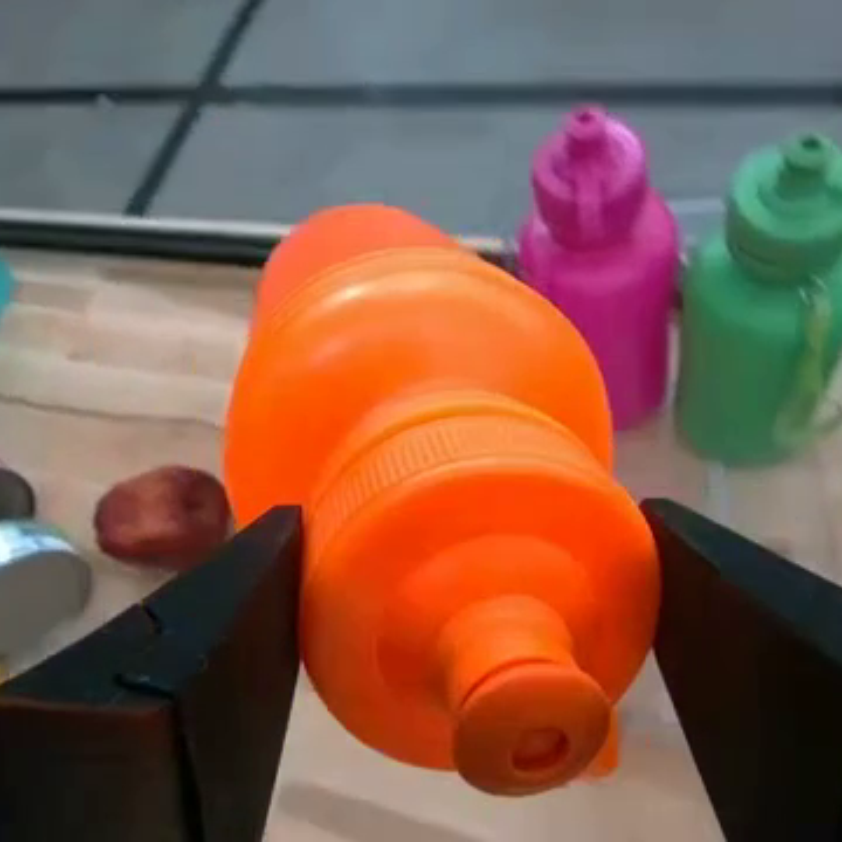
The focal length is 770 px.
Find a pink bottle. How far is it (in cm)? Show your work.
Location: (599, 242)
Edges: (520, 268), (677, 268)
Size in the image = 677 - 520 = 157 px
Real size ≈ 6.9 cm
Depth = focal length · real size / size in the image = 770 · 6.9 / 157 = 33.8 cm
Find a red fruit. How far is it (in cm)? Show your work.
Location: (164, 511)
Edges: (162, 468), (162, 567)
Size in the image = 567 - 468 = 99 px
Real size ≈ 5.8 cm
Depth = focal length · real size / size in the image = 770 · 5.8 / 99 = 45.1 cm
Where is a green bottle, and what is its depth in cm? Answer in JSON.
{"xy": [777, 288], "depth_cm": 29.5}
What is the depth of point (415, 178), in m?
1.771
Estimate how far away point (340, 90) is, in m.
1.981
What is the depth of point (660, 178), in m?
1.601
